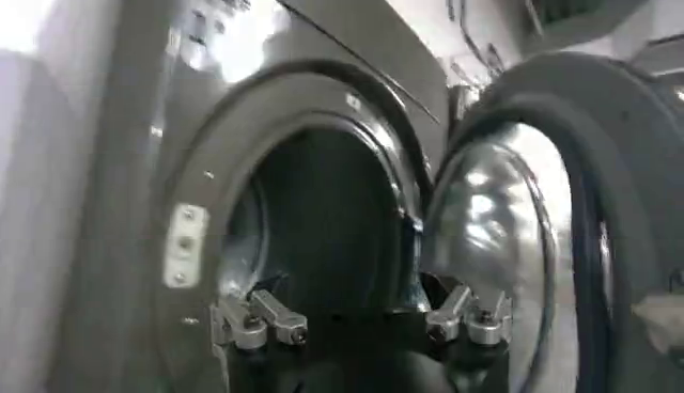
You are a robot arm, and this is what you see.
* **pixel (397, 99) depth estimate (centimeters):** 61.3
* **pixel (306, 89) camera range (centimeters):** 46.4
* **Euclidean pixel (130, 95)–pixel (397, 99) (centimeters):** 41.4
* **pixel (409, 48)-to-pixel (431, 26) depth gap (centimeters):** 190.4
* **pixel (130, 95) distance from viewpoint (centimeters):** 33.5
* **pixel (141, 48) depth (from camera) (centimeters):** 34.1
